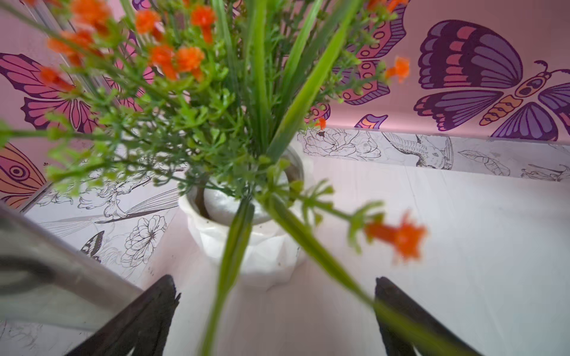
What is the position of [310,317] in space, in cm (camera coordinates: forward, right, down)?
(14.1, 2.5, 9.5)

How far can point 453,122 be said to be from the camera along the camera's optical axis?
37.9 centimetres

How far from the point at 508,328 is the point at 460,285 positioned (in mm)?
29

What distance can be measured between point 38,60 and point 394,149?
2.175 ft

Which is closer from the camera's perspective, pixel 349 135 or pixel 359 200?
pixel 359 200

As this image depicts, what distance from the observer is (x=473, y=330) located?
133 mm

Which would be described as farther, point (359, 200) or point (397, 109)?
point (397, 109)

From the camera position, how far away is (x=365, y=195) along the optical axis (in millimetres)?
205

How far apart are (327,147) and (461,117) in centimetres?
26.2

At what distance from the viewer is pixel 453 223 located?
18.1cm

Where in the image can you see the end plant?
[243,240]

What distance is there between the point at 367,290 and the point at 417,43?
1.164 ft

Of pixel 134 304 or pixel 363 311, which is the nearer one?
pixel 134 304

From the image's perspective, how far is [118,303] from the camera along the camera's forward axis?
0.110m

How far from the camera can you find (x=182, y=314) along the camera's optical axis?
14.5cm

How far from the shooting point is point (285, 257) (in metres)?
0.125

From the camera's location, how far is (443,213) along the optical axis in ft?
0.617

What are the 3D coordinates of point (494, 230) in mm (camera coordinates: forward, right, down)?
(175, 193, 47)
